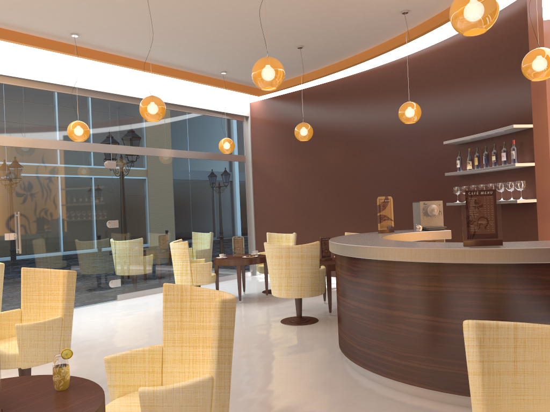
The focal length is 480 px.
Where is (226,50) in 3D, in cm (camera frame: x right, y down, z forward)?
(-77, -249, 761)

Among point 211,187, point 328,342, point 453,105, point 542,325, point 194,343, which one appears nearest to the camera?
point 542,325

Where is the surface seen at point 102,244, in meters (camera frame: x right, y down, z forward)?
(-2.84, 0.64, 7.87)

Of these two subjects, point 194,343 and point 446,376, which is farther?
point 446,376

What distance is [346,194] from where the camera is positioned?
8.77m

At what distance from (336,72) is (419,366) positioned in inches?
248

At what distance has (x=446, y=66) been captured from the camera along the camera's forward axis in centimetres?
696

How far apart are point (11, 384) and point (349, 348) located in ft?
8.94

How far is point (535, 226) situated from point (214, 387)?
4758 millimetres

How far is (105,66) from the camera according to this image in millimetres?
7774

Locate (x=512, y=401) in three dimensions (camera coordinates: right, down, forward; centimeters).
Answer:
(77, 63, 155)

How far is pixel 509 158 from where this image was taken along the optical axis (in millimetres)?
5914

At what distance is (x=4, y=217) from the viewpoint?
677 cm

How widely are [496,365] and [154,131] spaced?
7947 mm

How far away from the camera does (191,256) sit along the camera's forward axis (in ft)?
30.3

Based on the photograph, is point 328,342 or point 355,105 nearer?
point 328,342

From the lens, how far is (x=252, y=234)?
34.3 ft

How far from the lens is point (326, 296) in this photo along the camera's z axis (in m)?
7.57

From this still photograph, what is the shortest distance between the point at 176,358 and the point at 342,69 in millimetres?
6852

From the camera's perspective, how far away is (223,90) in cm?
964

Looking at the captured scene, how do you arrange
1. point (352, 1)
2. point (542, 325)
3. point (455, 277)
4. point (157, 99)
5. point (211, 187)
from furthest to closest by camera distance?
point (211, 187) → point (352, 1) → point (157, 99) → point (455, 277) → point (542, 325)

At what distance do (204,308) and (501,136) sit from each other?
494 centimetres

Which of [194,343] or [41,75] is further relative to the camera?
[41,75]
